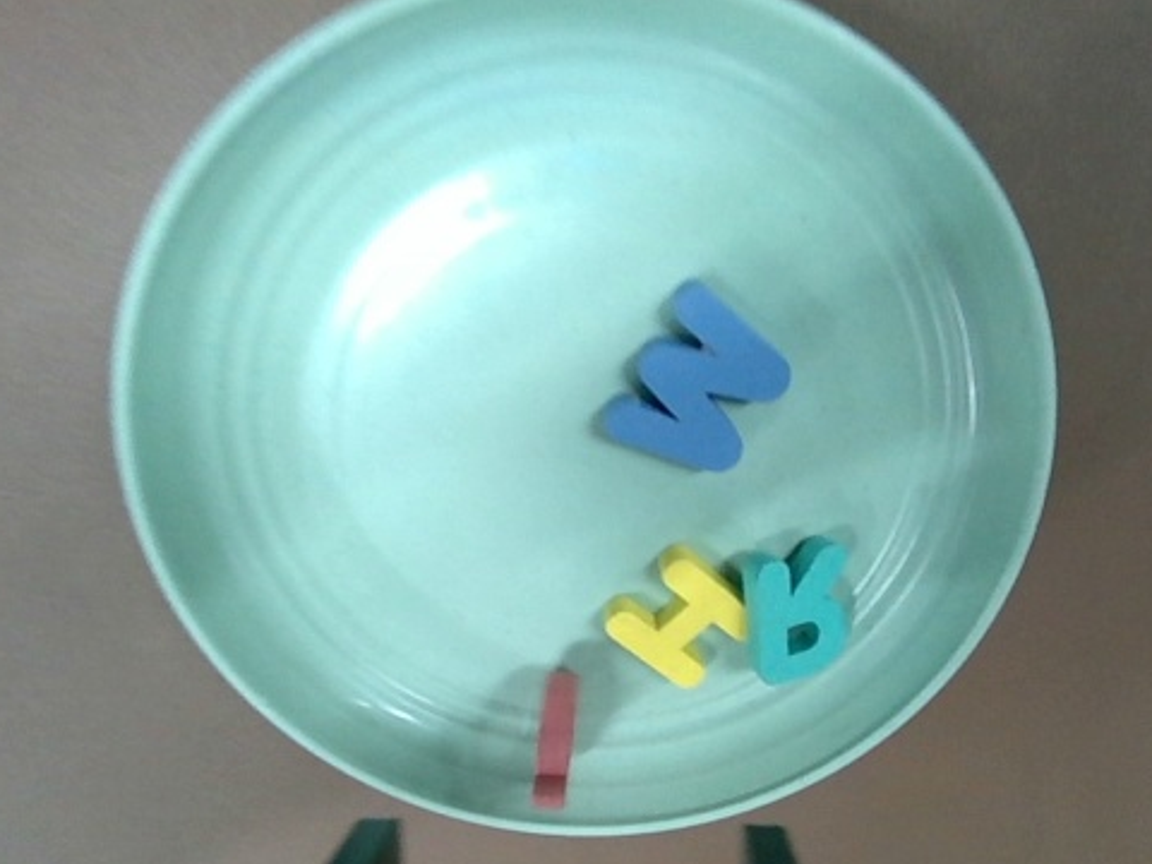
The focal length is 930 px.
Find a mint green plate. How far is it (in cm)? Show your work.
Pixel: (262, 250)
Opposite edges: (111, 397), (1054, 397)
Size in pixels = 1054 − 111 = 943 px
Real size ≈ 19.4 cm
Depth = focal length × real size ÷ size in pixels = 930 × 19.4 ÷ 943 = 19.1 cm
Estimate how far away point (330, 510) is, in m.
0.23
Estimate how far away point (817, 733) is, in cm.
24.2
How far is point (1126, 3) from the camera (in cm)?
18.6
